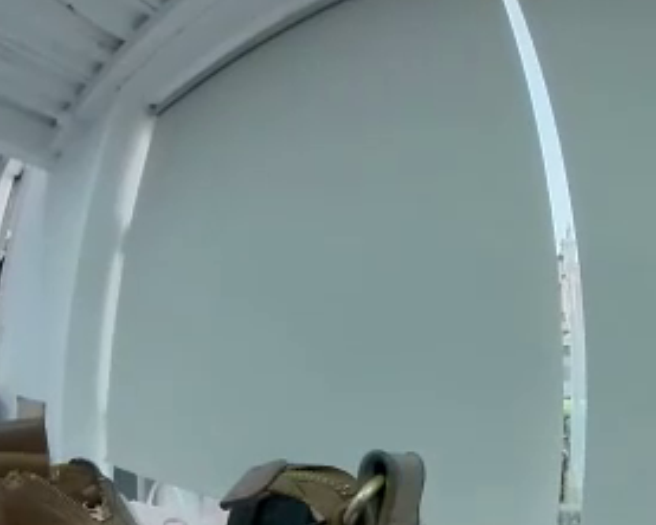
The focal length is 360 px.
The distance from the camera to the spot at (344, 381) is 80.8 centimeters.
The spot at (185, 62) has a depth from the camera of 171.4 centimeters.
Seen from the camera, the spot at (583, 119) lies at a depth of 70.6 centimeters.
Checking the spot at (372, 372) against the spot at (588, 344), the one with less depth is the spot at (588, 344).
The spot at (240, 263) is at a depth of 113.7 centimeters.
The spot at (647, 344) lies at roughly 49.2 centimeters from the camera.
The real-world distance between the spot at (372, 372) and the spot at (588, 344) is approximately 45.6 centimeters.
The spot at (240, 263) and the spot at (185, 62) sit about 123.1 centimeters from each other.
